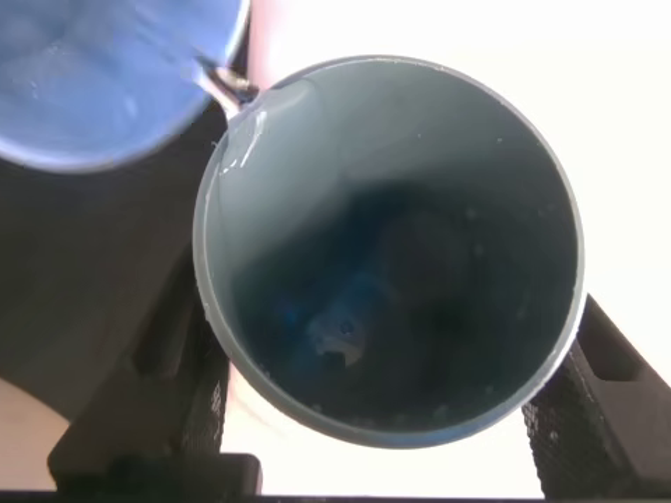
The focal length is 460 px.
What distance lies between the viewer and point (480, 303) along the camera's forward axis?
4.33 inches

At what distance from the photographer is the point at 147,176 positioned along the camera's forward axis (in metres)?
0.265

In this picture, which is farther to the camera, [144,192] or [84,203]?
[144,192]

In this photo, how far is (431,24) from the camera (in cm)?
29.2

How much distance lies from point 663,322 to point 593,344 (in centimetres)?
31.3

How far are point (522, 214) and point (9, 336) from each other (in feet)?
0.856

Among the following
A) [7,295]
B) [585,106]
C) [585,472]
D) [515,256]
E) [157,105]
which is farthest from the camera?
[585,106]

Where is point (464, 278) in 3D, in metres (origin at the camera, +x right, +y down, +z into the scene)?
(0.033, 0.007, 0.117)

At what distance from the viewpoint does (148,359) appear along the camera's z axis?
80mm

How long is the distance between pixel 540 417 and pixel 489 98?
2.50 inches

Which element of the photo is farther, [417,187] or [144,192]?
[144,192]

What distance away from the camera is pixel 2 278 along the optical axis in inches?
8.58

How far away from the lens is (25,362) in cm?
25.2

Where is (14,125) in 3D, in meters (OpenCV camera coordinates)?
(-0.071, -0.028, 0.099)

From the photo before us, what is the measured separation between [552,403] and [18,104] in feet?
0.454

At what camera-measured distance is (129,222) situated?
0.891ft

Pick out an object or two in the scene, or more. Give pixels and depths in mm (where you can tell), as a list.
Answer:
- green cup (394,154)
- blue cup (56,70): 126 mm

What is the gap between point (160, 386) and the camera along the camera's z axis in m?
0.074
